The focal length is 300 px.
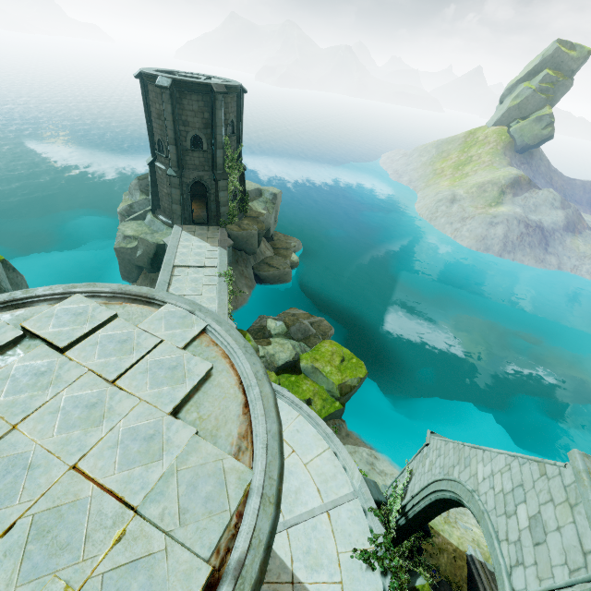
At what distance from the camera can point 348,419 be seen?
1888 cm

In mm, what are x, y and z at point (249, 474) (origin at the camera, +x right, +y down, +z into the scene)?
(-515, 2012, 3328)

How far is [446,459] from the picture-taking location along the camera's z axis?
8.64 m

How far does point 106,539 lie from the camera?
2682 millimetres

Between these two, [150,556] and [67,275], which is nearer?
[150,556]

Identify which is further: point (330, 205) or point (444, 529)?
point (330, 205)

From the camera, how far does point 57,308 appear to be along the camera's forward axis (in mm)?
4785

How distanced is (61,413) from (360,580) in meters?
9.91

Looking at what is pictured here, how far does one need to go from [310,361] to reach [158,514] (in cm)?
1488

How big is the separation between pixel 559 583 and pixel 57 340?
7614 mm

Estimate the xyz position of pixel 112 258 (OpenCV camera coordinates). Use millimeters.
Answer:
(-19472, -3973, 31391)

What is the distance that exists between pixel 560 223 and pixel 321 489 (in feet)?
169

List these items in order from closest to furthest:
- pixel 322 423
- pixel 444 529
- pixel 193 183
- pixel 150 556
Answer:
pixel 150 556, pixel 322 423, pixel 444 529, pixel 193 183

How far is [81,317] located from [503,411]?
3083 centimetres

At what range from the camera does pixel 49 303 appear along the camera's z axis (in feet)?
16.4

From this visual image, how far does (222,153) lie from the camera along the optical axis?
22.0 metres

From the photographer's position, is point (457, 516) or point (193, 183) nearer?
point (457, 516)

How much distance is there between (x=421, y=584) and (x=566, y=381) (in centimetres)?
3108

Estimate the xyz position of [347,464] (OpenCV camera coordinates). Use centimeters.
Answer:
(196, 634, 1112)

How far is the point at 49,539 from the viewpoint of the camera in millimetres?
2639

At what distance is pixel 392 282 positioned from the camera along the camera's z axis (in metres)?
40.2

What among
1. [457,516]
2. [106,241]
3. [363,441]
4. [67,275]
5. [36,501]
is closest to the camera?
[36,501]

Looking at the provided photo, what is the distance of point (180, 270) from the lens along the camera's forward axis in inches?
768
